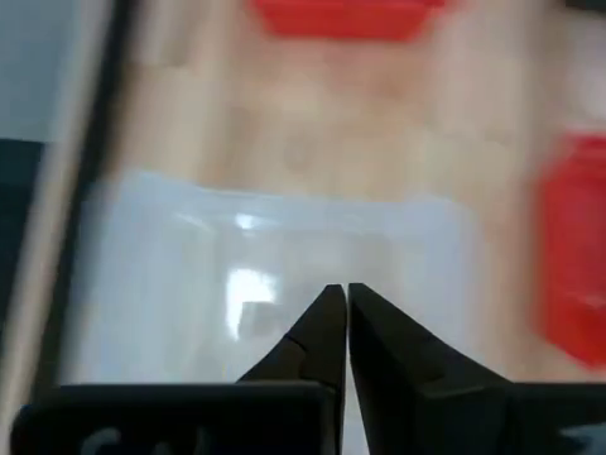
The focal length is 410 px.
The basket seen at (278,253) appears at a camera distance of 12.3 inches.
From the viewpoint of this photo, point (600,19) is 13.5 inches away.
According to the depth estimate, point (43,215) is 12.1 inches from the camera.
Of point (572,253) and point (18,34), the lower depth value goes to point (572,253).
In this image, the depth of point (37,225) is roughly 12.1 inches.
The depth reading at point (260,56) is 13.2 inches.
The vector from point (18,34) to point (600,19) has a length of 60.0 inches.
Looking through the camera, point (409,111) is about 13.0 inches away.
